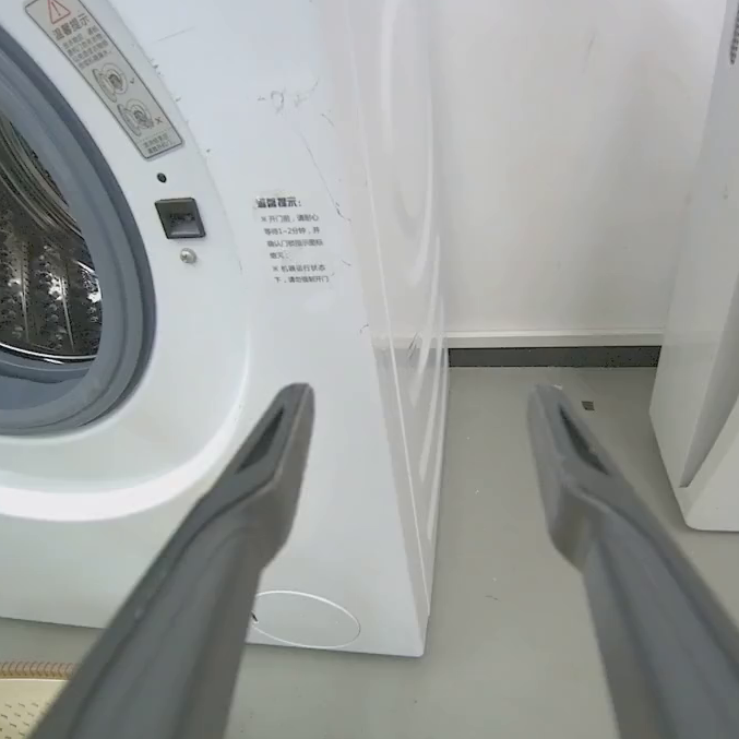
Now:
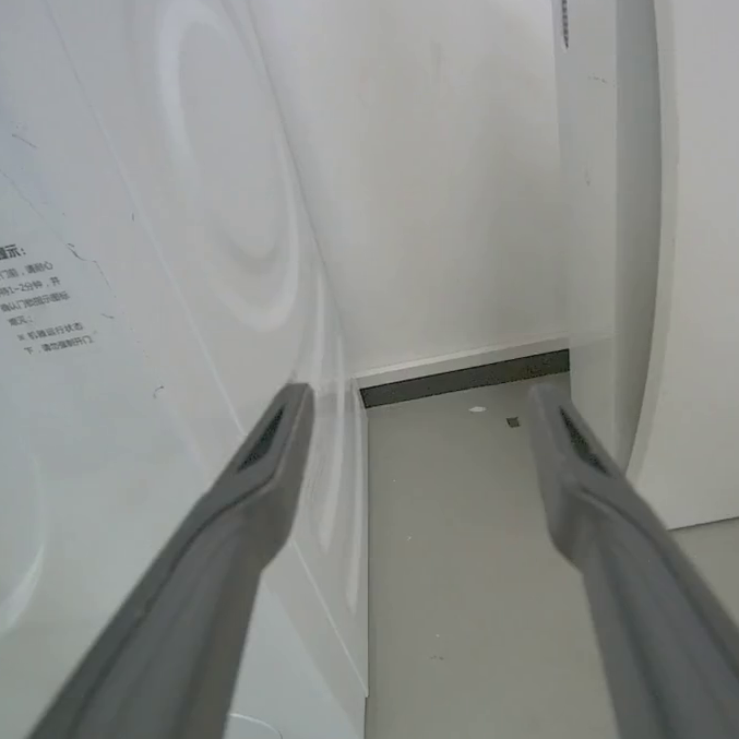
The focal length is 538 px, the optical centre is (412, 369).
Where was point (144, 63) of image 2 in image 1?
[375, 44]
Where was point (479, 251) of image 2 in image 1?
[590, 238]
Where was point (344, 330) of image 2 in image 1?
[445, 291]
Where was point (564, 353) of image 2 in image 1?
[656, 349]
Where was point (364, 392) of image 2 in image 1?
[451, 352]
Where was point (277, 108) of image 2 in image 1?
[431, 75]
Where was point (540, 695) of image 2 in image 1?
[581, 648]
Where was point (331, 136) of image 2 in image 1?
[473, 108]
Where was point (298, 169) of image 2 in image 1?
[436, 134]
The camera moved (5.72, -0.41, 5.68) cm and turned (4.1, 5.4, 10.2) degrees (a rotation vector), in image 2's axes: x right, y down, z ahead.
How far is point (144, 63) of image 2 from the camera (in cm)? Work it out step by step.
Match in image 1: (375, 44)
Lens distortion: small
Corrected for the turn = (375, 44) rotated by (-4.1, -5.4, -10.2) degrees = (274, 105)
Parallax in x = 274 − 144 = 130 px
Pixels from centre = 274 − 412 = -138 px
Depth = (focal length × move right − pixels from centre × move ahead) / parallax = (538 × 5.72 − (-138) × 5.68) / 130 = (3077.36 − (-783.84)) / 130 = 3861.2 / 130 = 29.7 cm
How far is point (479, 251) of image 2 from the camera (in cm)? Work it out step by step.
Match in image 1: (590, 238)
Lens distortion: small
Corrected for the turn = (590, 238) rotated by (-4.1, -5.4, -10.2) degrees = (512, 257)
Parallax in x = 512 − 479 = 33 px
Pixels from centre = 512 − 412 = 100 px
Depth = (focal length × move right − pixels from centre × move ahead) / parallax = (538 × 5.72 − 100 × 5.68) / 33 = (3077.36 − 568) / 33 = 2509.36 / 33 = 76.0 cm
